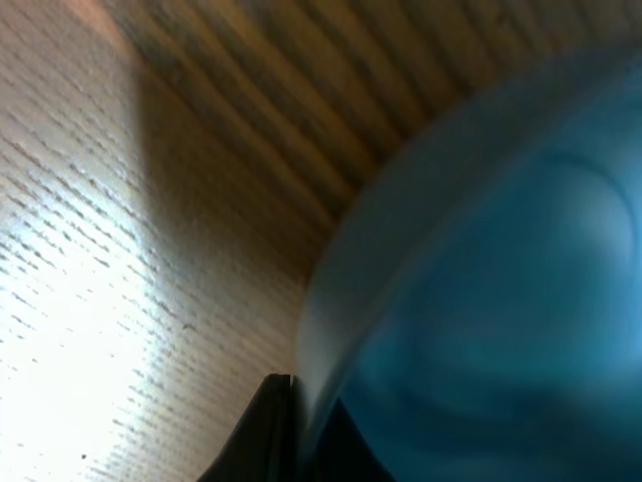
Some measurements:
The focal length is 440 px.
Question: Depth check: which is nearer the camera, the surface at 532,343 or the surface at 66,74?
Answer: The surface at 66,74

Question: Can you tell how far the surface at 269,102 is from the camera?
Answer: 10.4 centimetres

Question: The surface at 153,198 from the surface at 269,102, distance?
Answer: 3.7 centimetres

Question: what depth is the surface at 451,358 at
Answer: 14.1 centimetres

